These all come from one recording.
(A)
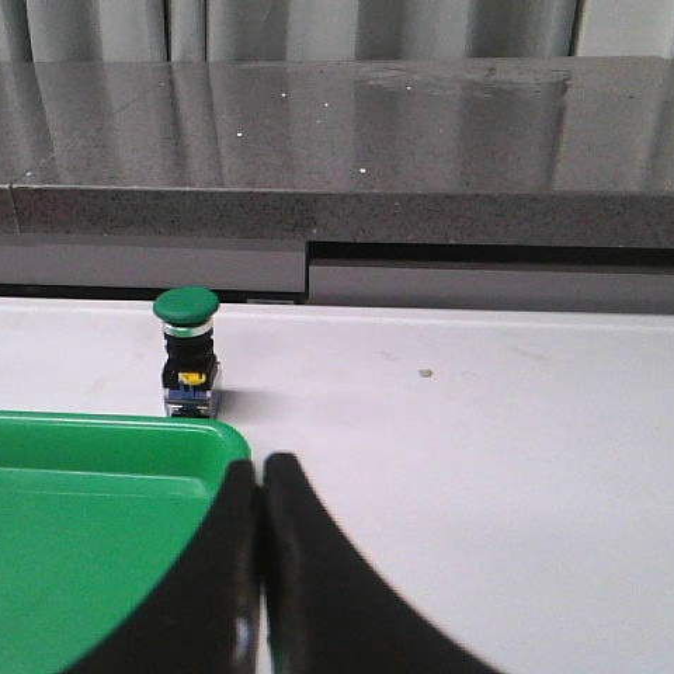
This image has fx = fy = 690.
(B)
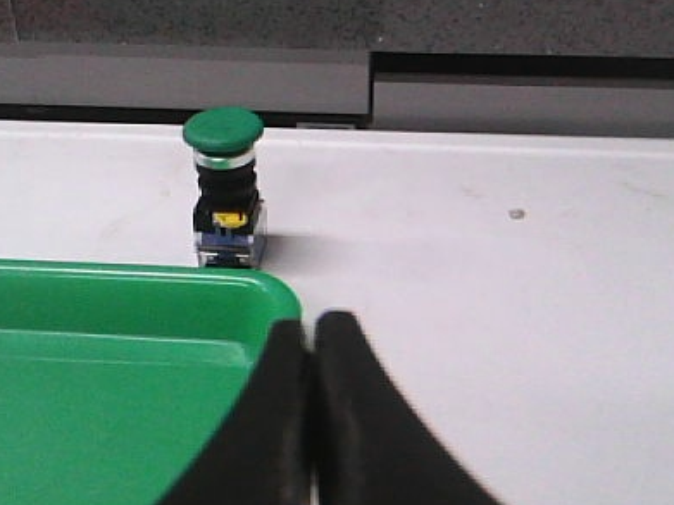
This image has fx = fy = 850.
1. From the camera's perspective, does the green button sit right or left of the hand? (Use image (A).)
left
